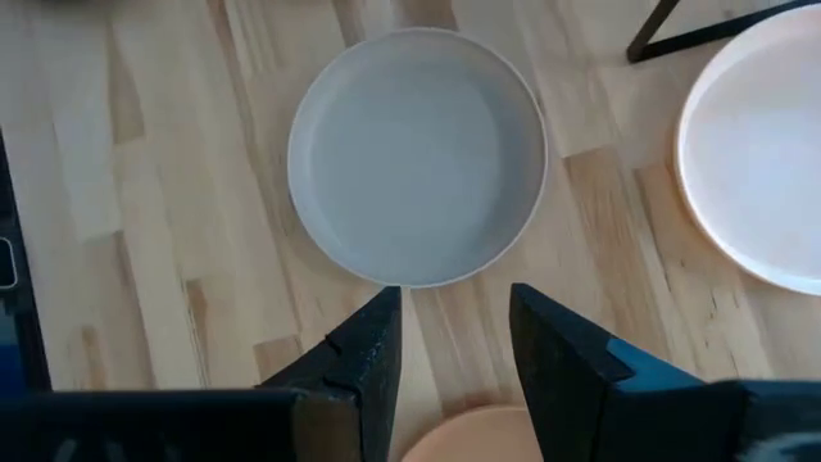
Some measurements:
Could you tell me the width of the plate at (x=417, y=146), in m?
~0.189 metres
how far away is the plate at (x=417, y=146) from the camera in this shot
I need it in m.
~0.316 metres
